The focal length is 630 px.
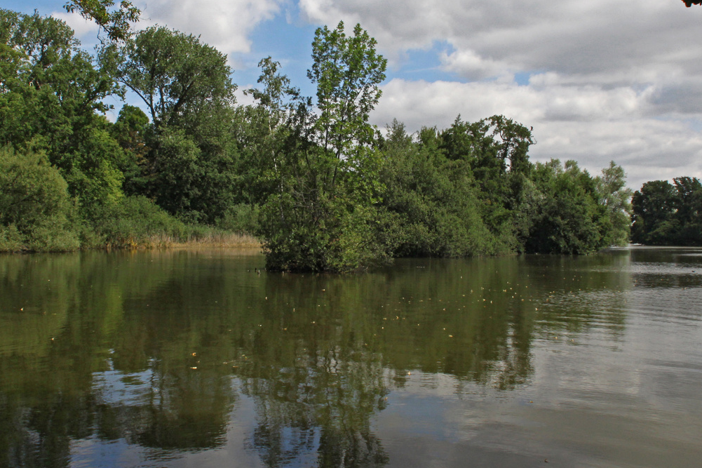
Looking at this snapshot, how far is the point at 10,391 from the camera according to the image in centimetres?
687

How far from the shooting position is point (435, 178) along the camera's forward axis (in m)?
41.6

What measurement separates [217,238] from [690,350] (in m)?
40.2

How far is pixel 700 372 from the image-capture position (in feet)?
29.2

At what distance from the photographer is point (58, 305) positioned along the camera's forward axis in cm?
1401

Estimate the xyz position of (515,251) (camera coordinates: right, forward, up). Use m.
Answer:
(14.44, 55.81, -1.50)

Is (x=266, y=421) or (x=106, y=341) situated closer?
(x=266, y=421)

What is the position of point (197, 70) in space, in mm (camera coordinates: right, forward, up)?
(-14671, 58718, 15579)

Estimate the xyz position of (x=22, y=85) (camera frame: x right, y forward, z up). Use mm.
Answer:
(-24881, 46225, 11272)

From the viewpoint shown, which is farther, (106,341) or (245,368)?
(106,341)

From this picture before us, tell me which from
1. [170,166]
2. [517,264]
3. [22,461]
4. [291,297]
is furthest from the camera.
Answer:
[170,166]

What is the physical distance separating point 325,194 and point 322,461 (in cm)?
1983

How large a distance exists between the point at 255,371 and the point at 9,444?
3320 millimetres

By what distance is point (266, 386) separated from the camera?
24.3 feet

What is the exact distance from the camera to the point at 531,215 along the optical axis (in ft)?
190

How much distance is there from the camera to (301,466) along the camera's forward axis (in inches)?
197

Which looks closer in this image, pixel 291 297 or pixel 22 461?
pixel 22 461

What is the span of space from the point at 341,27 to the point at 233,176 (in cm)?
3450

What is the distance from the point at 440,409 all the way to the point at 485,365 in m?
2.45

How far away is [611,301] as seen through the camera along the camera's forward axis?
1803 centimetres

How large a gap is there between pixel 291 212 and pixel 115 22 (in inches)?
578

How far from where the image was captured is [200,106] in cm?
5971

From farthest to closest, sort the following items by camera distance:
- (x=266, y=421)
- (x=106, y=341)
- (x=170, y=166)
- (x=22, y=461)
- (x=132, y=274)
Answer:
(x=170, y=166) > (x=132, y=274) > (x=106, y=341) > (x=266, y=421) > (x=22, y=461)
